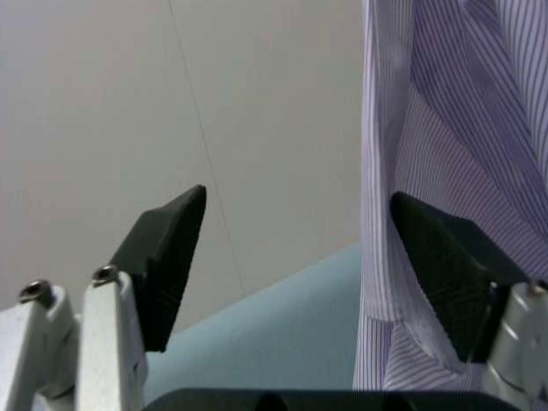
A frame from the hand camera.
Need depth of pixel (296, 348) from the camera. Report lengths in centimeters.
Roughly 45.7 centimeters from the viewpoint.
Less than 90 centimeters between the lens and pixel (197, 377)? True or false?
true
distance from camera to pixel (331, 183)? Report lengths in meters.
Estimated at 0.547 meters.
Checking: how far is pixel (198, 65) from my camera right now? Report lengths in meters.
About 0.576 meters.
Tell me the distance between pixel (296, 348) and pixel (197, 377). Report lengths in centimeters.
approx 16.3 centimeters
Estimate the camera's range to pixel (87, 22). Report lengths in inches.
That's 22.8 inches.
